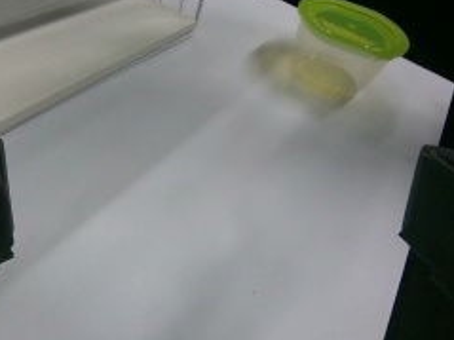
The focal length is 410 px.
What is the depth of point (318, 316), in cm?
22.3
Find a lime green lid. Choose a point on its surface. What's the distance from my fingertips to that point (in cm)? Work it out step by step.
Where the fingertips would meet: at (204, 172), depth ≈ 11.4 cm
Lime green lid: at (346, 25), depth ≈ 38.2 cm
Forward = object depth - fingertip depth = 38.2 - 11.4 = 26.8 cm
Right of the fingertips ≈ 15.5 cm
Down from the fingertips ≈ -11.8 cm
Distance = √(forward² + right² + down²) = √(26.8² + 15.5² + (-11.8)²) = 33.1 cm
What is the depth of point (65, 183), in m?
0.254
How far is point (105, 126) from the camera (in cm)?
29.8
